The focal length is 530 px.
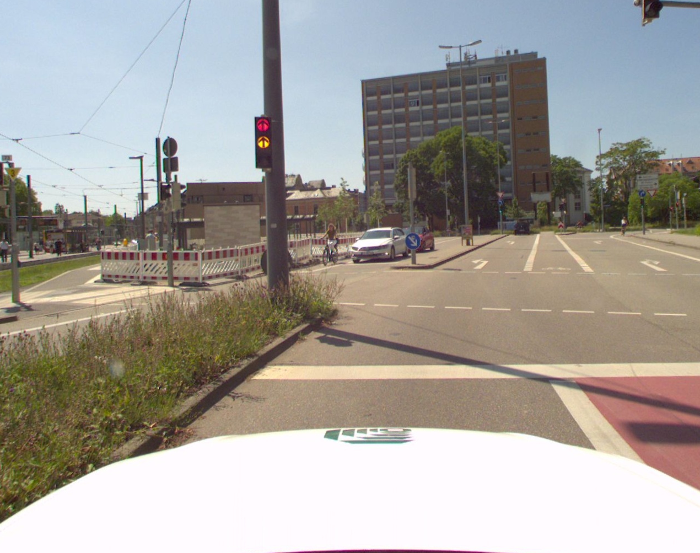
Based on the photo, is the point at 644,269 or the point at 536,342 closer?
the point at 536,342

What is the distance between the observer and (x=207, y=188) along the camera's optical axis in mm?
62347

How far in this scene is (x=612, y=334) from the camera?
7315 mm

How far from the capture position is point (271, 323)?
24.9 feet

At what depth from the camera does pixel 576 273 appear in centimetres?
1567

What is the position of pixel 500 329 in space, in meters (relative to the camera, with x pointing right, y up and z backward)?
(2.20, -0.75, -7.84)

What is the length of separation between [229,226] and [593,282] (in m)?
18.0

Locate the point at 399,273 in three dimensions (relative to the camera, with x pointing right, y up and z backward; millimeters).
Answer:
(1570, 112, -16835)

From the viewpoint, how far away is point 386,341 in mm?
7265

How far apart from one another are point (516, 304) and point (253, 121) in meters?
5.96

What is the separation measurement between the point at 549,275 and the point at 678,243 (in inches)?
800

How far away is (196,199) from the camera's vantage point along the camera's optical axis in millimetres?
62372

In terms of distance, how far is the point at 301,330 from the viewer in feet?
24.7

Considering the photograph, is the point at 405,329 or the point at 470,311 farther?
the point at 470,311

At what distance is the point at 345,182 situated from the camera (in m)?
46.2

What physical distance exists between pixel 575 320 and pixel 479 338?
2.20 meters

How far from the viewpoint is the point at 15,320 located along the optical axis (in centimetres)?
1101

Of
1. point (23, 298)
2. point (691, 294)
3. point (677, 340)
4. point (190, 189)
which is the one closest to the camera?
point (677, 340)

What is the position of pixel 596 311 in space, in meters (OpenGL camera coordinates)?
(4.23, -0.58, -9.17)

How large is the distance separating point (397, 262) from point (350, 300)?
37.0ft

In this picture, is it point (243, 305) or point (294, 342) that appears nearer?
point (294, 342)

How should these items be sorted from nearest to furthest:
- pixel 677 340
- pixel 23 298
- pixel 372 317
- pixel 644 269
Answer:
pixel 677 340 → pixel 372 317 → pixel 23 298 → pixel 644 269

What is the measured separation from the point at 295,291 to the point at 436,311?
2.62 metres
